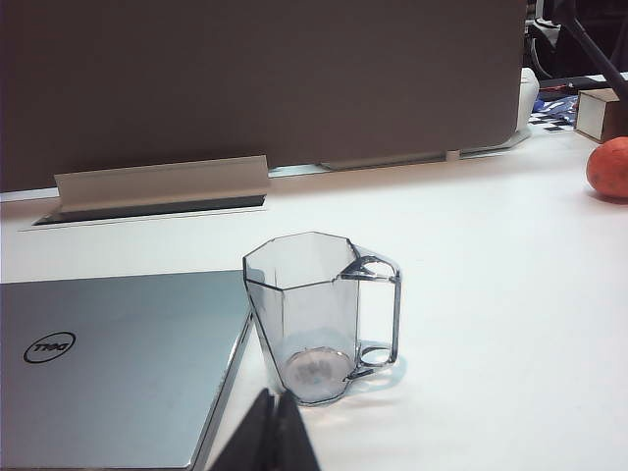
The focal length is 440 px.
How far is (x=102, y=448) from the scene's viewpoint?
279mm

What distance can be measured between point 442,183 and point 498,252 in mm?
233

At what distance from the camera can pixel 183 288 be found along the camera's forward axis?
1.452ft

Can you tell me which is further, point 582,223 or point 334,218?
point 334,218

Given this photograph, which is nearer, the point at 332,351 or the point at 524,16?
the point at 332,351

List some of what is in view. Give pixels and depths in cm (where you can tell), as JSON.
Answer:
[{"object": "orange fruit", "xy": [610, 167], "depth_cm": 54.7}, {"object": "laptop", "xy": [118, 363], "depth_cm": 35.1}, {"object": "water cup", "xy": [308, 313]}]

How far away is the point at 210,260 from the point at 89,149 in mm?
410

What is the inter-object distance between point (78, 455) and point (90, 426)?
2.2cm

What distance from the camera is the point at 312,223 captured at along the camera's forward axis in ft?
1.99

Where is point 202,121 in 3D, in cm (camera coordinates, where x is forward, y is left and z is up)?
(75.5, 19.8, 19.1)

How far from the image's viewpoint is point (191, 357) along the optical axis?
348 mm

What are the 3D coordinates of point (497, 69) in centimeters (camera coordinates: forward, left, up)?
(71.2, -28.2, 26.2)

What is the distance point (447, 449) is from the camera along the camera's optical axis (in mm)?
274

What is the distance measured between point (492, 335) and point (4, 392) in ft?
1.25

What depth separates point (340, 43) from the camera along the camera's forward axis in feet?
2.27

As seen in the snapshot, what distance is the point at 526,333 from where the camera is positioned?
362 millimetres

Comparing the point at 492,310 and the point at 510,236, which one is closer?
the point at 492,310

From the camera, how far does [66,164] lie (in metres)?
0.80
